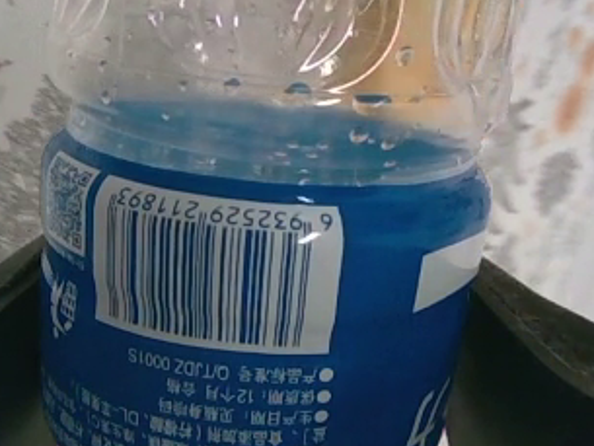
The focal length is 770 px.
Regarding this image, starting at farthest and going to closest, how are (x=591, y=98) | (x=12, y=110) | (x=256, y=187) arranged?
(x=591, y=98) > (x=12, y=110) > (x=256, y=187)

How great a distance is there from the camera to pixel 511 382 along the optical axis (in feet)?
0.32

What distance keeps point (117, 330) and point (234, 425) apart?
0.059 feet

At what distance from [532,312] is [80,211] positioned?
60 mm

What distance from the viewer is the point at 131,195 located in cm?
8.8

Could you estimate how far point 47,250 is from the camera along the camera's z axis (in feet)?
0.33

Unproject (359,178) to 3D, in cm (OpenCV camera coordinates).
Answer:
(0.7, -0.5, 9.0)

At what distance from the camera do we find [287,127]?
0.09 meters

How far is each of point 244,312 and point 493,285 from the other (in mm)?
43

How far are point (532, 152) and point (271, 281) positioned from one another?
20.09 inches

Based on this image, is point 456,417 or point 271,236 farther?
point 456,417

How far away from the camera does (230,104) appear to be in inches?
3.59

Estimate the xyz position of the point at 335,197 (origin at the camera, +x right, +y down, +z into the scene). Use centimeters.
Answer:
(0.4, -0.3, 8.8)

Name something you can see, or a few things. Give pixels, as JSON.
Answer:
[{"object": "clear bottle", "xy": [269, 36]}]

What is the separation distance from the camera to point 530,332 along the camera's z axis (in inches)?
3.78

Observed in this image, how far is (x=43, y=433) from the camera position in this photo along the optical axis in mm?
118

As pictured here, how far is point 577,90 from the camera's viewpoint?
0.58m

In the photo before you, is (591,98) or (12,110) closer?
(12,110)
